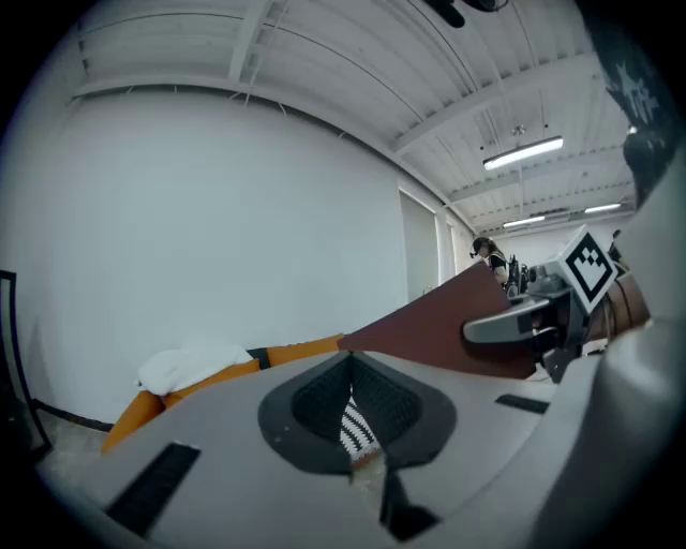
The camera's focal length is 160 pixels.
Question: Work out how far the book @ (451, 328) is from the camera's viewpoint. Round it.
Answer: The camera is 0.15 m from the book @ (451, 328).

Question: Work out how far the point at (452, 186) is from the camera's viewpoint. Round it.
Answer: The camera is 2.58 m from the point at (452, 186).

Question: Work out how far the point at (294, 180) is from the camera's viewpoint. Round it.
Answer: The camera is 1.15 m from the point at (294, 180).

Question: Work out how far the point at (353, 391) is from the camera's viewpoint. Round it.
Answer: The camera is 0.09 m from the point at (353, 391).

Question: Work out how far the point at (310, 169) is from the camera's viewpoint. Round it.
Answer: The camera is 1.24 m from the point at (310, 169).

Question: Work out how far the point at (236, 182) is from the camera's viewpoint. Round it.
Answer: The camera is 0.90 m from the point at (236, 182).

